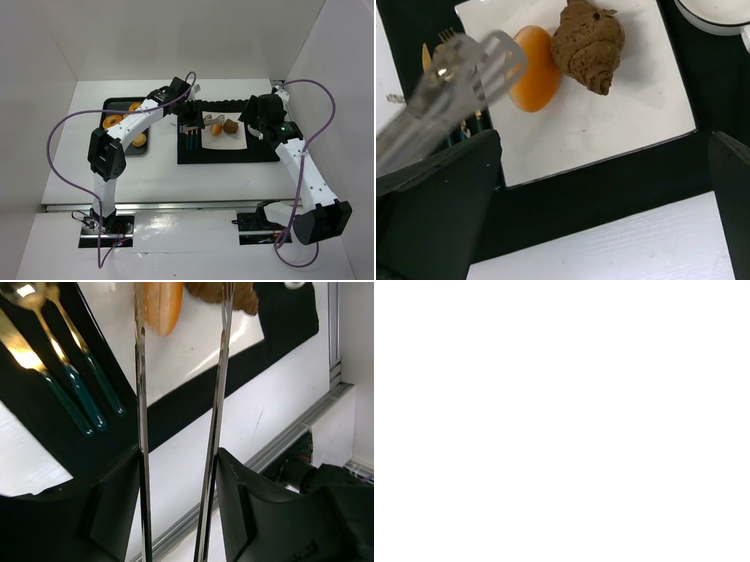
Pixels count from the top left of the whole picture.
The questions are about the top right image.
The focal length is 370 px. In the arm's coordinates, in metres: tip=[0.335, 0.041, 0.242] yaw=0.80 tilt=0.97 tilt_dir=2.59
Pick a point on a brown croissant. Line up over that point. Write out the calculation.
Brown croissant: pixel (588, 44)
Going straight down, the gripper lands at: (677, 126)
Offset right in the image ≈ -0.068 m
Offset up in the image ≈ 0.072 m
Image right, in the arm's axes = (cos(yaw), sin(yaw)) = (cos(0.80), sin(0.80)) = (0.697, 0.717)
Image up, in the arm's axes = (-sin(yaw), cos(yaw)) = (-0.717, 0.697)
Move = offset right · image right + offset up · image up = -0.068 · (0.697, 0.717) + 0.072 · (-0.717, 0.697) = (-0.099, 0.001) m
Target = tip + move = (0.335, 0.041) + (-0.099, 0.001) = (0.236, 0.042) m
Length of the move = √((-0.099)² + 0.001²) = 0.099 m
Already lined up (within 0.02 m)? 0.099 ≥ 0.02, so no
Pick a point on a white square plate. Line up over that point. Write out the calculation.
White square plate: pixel (618, 125)
Going straight down, the gripper lands at: (677, 126)
Offset right in the image ≈ -0.059 m
Offset up in the image ≈ 0.000 m
Image right, in the arm's axes = (cos(yaw), sin(yaw)) = (cos(0.80), sin(0.80)) = (0.697, 0.717)
Image up, in the arm's axes = (-sin(yaw), cos(yaw)) = (-0.717, 0.697)
Move = offset right · image right + offset up · image up = -0.059 · (0.697, 0.717) + 0.000 · (-0.717, 0.697) = (-0.041, -0.042) m
Target = tip + move = (0.335, 0.041) + (-0.041, -0.042) = (0.294, -0.001) m
Length of the move = √((-0.041)² + (-0.042)²) = 0.059 m
Already lined up (within 0.02 m)? 0.059 ≥ 0.02, so no
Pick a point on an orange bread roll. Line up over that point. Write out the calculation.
Orange bread roll: pixel (536, 82)
Going straight down, the gripper lands at: (677, 126)
Offset right in the image ≈ -0.130 m
Offset up in the image ≈ 0.041 m
Image right, in the arm's axes = (cos(yaw), sin(yaw)) = (cos(0.80), sin(0.80)) = (0.697, 0.717)
Image up, in the arm's axes = (-sin(yaw), cos(yaw)) = (-0.717, 0.697)
Move = offset right · image right + offset up · image up = -0.130 · (0.697, 0.717) + 0.041 · (-0.717, 0.697) = (-0.120, -0.065) m
Target = tip + move = (0.335, 0.041) + (-0.120, -0.065) = (0.215, -0.024) m
Length of the move = √((-0.120)² + (-0.065)²) = 0.136 m
Already lined up (within 0.02 m)? 0.136 ≥ 0.02, so no
